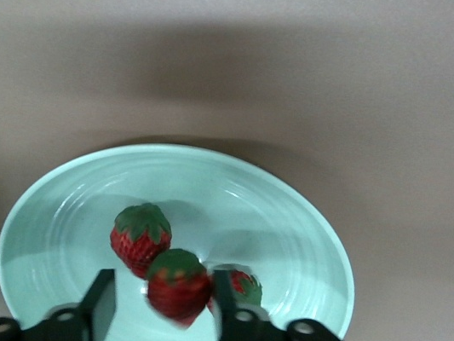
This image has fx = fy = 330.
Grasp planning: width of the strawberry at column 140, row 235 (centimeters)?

2.9 centimeters

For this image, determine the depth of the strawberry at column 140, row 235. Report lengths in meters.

0.155 meters

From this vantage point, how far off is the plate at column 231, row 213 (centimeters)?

17.9 centimeters

